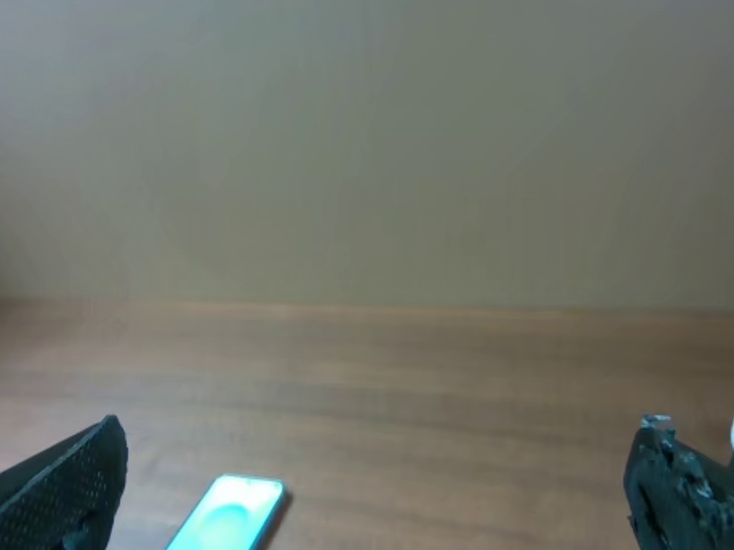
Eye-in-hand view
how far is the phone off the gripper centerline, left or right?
Left: 11.6 cm.
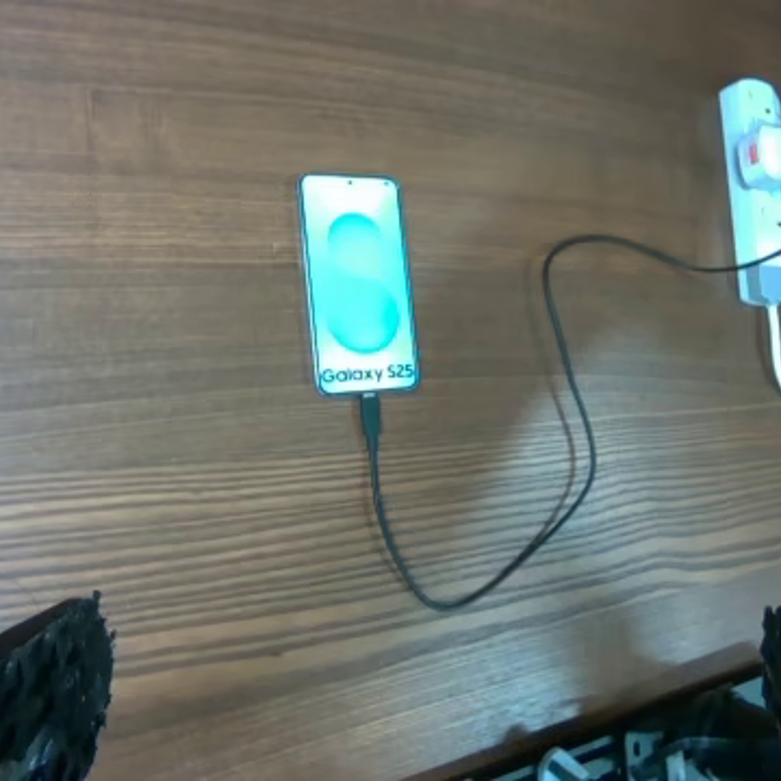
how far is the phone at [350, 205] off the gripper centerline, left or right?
Left: 6.7 cm.
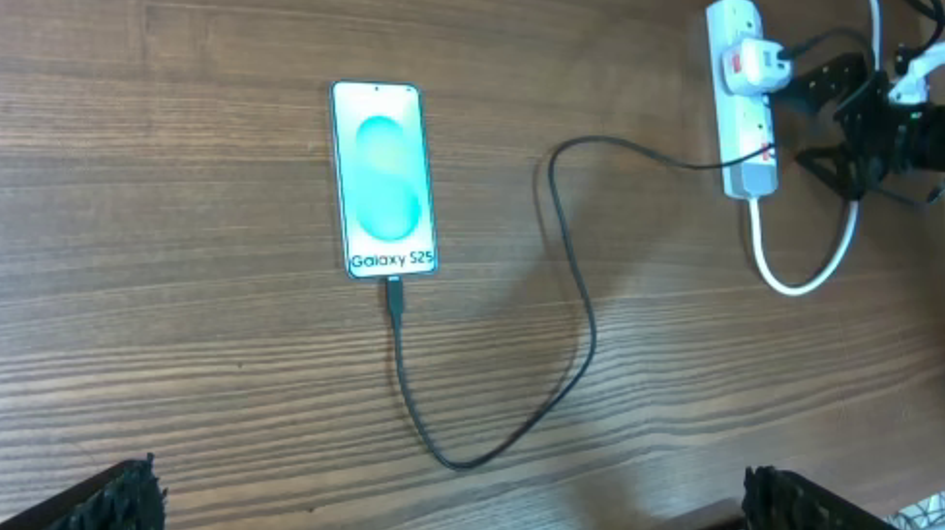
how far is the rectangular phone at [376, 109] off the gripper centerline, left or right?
Left: 6.7 cm.
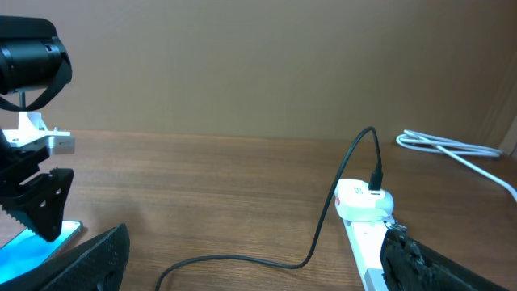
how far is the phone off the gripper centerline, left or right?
Left: 27.0 cm.
